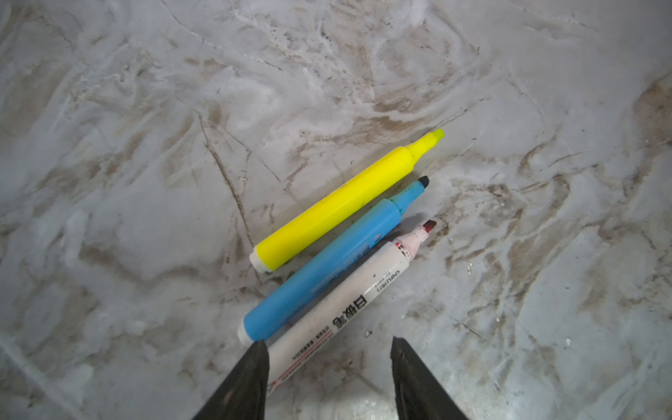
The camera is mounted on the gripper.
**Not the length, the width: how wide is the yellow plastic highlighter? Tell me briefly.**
It's about 1.5 cm across.

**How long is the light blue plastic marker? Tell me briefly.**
12.1 cm.

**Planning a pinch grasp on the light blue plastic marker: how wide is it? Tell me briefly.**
Approximately 1.4 cm.

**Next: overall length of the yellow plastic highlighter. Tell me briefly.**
12.3 cm end to end.

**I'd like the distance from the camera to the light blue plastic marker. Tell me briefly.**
11.5 cm, roughly.

